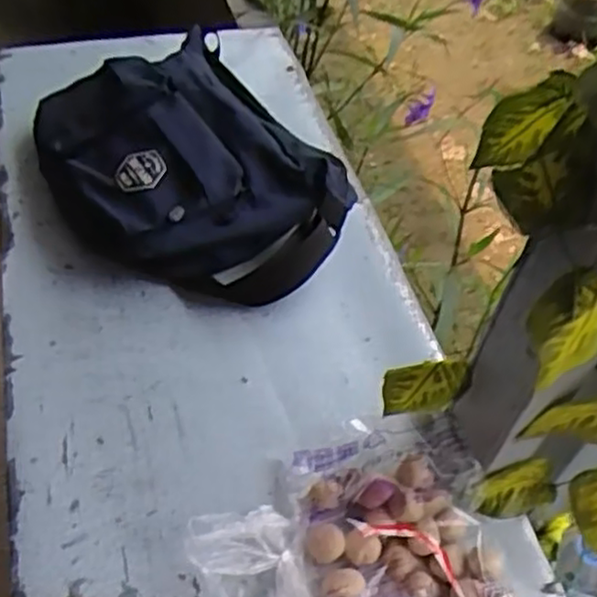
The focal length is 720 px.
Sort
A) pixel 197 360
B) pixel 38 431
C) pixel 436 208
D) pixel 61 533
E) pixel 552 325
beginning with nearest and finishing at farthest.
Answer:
1. pixel 552 325
2. pixel 61 533
3. pixel 38 431
4. pixel 197 360
5. pixel 436 208

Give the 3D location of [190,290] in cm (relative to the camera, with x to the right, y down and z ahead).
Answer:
(-11.0, -0.7, 73.2)

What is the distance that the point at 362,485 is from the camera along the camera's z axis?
55.0cm

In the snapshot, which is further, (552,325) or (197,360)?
(197,360)

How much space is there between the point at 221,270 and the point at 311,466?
23.9 cm

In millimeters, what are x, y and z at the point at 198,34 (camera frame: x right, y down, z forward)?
(-123, -320, 913)

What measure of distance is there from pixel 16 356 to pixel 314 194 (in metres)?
0.325

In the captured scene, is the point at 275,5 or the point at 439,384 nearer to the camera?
the point at 439,384

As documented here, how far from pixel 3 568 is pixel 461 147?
6.321ft

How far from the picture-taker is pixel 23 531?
54.2 cm

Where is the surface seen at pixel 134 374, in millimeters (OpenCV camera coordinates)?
(-150, 70, 645)

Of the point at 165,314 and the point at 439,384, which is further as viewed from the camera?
the point at 165,314

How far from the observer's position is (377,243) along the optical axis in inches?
30.97

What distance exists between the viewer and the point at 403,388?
23.43 inches

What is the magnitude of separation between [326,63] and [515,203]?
1200 mm

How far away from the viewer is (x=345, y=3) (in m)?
1.369

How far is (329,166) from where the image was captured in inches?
28.87

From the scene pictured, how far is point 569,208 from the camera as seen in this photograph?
44.0 centimetres

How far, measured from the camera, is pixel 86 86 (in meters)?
0.804

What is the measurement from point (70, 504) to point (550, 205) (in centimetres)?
41.8

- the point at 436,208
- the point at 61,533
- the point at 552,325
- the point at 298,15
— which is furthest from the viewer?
the point at 436,208

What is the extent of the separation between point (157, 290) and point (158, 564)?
0.289 m

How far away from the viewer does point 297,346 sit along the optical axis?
2.282ft
